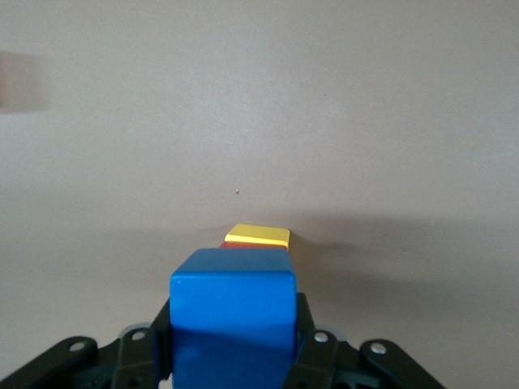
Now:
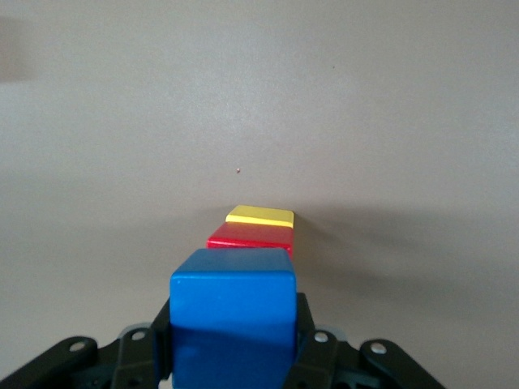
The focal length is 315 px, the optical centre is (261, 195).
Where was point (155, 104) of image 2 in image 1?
[159, 131]
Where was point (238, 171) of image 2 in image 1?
[237, 192]
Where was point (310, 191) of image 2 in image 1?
[305, 210]
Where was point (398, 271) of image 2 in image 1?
[390, 285]
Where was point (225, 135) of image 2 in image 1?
[224, 159]
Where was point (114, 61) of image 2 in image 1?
[122, 91]
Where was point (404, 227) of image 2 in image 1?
[394, 243]
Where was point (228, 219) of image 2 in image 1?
[227, 238]
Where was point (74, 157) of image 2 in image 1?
[84, 180]
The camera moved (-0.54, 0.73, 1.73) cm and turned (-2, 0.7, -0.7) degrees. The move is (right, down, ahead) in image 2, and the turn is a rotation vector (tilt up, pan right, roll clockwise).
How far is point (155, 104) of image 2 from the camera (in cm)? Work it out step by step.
Same point in image 1: (159, 131)
Lens distortion: small
With the camera's turn undone = (159, 131) rotated by (2, -0.7, 0.7) degrees = (155, 118)
Disparity in y = 118 − 104 = 14 px
Pixels from centre = 118 − 195 = -77 px
Depth = (focal length × move down − pixels from centre × move ahead) / disparity = (315 × 0.73 − (-77) × 1.73) / 14 = (229.95 − (-133.21)) / 14 = 363.16 / 14 = 25.9 cm
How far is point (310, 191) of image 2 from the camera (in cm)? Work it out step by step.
Same point in image 1: (305, 210)
Lens distortion: small
With the camera's turn undone = (305, 210) rotated by (2, -0.7, 0.7) degrees = (301, 199)
Disparity in x = 301 − 310 = -9 px, too small to triangulate
Depth ≈ 26.6 cm
